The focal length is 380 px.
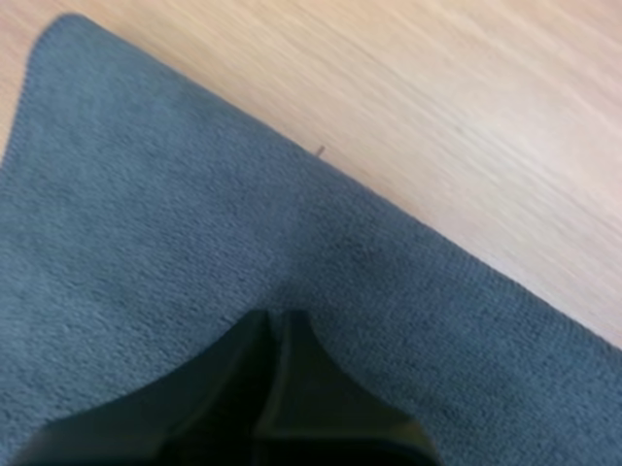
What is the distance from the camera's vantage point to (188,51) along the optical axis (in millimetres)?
140

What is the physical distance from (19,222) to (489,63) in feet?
0.580

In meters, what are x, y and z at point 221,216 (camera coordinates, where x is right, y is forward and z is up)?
(-0.033, 0.131, 0.005)

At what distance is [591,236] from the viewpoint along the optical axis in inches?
4.88

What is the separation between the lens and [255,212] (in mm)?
131

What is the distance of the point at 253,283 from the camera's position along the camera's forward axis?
0.425 ft

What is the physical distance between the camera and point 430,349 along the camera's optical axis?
123 millimetres

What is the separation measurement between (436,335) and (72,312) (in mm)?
125

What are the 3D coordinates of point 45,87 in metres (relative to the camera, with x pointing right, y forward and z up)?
(-0.094, 0.130, 0.050)

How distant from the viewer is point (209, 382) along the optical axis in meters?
0.073

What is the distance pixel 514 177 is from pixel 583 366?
6.3 centimetres

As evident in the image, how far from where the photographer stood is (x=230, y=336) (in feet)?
0.332

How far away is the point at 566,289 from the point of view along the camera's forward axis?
4.86 inches

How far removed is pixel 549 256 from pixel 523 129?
4.4 centimetres

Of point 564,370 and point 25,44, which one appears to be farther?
point 25,44

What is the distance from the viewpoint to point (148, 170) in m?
0.130

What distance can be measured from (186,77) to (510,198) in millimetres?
118

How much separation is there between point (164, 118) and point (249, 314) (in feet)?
0.235

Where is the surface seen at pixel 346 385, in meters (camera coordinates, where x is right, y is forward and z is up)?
(0.006, 0.072, -0.030)

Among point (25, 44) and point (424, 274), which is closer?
point (424, 274)
